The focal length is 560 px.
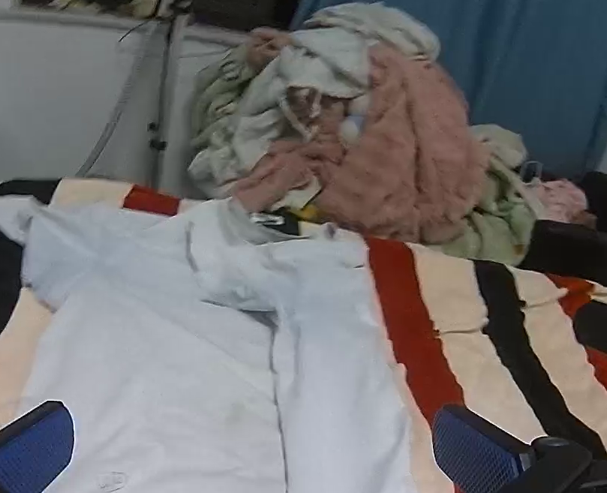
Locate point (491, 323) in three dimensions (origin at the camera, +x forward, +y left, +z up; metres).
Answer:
(0.875, -0.308, -0.122)

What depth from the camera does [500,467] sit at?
0.336 feet

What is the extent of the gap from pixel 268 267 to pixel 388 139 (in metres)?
0.737

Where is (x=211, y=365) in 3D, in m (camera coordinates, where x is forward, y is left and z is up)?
(0.587, 0.098, -0.128)

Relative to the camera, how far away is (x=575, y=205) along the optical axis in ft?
6.123

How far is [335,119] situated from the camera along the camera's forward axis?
1507mm

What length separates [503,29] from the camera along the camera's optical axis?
6.178 ft

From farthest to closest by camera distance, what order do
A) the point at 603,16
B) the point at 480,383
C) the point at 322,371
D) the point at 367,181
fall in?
1. the point at 603,16
2. the point at 367,181
3. the point at 480,383
4. the point at 322,371

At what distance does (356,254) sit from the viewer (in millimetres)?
888

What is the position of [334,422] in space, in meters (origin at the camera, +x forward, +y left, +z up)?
(0.555, -0.033, -0.179)

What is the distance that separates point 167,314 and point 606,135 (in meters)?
2.199

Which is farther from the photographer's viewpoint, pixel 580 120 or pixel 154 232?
pixel 580 120

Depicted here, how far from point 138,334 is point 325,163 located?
987mm

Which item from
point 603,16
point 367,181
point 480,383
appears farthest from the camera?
point 603,16

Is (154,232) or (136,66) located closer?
(154,232)

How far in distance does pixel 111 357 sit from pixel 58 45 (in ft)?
5.160

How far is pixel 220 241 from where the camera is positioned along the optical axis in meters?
0.835

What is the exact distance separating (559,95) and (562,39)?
0.235 metres

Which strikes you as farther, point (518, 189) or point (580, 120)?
point (580, 120)

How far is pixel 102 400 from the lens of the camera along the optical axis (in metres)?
0.490

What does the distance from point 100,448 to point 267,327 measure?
0.945ft

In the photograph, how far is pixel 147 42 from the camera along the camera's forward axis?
5.170 feet

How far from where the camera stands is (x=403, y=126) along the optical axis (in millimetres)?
1440
